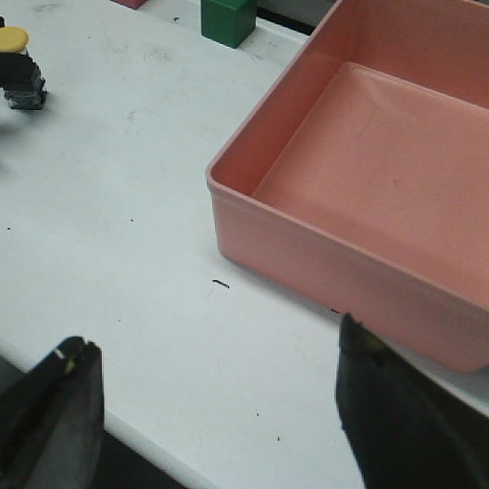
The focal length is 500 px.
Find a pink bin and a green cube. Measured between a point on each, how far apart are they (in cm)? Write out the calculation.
Pink bin: at (374, 185), depth ≈ 47.2 cm
Green cube: at (226, 19), depth ≈ 56.4 cm
Difference across the image ≈ 23.6 cm
Depth difference = 56.4 - 47.2 = 9.2 cm
Straight-line distance = √(difference across the image² + depth difference²) = √(23.6² + 9.2²) = 25.3 cm
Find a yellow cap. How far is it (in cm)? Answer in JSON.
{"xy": [7, 40], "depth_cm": 46.9}
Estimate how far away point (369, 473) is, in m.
0.097
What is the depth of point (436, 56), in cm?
51.7
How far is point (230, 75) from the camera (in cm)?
56.3
